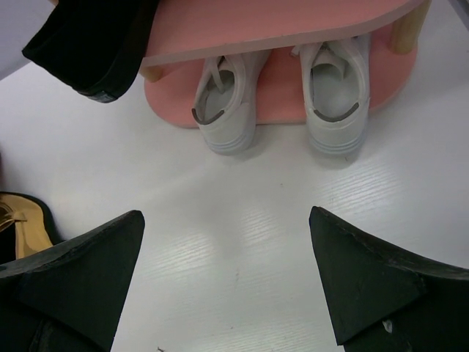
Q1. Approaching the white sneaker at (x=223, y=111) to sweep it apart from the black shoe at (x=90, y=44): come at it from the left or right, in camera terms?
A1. left

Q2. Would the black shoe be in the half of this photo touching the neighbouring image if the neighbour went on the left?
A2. yes

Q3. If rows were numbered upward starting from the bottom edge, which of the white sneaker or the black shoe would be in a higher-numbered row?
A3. the black shoe

